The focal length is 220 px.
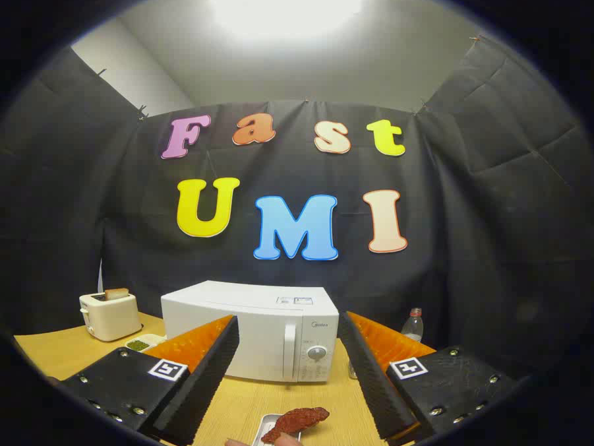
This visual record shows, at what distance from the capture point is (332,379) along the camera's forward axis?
0.391 metres

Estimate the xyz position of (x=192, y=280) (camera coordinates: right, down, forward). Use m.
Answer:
(-0.451, 0.280, 0.828)

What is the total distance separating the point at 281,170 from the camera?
3.148ft

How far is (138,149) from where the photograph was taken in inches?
38.14

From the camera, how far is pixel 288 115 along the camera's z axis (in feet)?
3.471

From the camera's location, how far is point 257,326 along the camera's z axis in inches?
14.83

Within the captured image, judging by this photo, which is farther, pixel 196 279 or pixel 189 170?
pixel 189 170

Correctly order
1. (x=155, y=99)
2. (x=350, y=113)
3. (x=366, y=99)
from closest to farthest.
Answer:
(x=350, y=113) → (x=155, y=99) → (x=366, y=99)

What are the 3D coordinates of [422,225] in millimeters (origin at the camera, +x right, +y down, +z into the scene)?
(528, 6, 797)

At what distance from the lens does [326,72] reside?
170.9 cm

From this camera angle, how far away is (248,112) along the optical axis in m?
1.084

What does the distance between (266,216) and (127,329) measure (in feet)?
2.487

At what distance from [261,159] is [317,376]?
98.9 cm

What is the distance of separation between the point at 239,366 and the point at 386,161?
1065mm

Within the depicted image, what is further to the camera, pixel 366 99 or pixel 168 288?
pixel 366 99

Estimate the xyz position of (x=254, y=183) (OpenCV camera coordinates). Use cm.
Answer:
(-19.3, -20.5, 95.0)

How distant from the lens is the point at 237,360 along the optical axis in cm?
36.8

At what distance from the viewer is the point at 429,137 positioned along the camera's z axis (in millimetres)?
907

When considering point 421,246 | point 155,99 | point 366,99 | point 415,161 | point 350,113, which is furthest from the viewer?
point 366,99

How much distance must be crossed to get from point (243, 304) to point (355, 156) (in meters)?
0.876

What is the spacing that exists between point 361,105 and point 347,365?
1439mm

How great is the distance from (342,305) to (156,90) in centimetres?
261.5

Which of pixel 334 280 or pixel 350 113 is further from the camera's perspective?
pixel 350 113
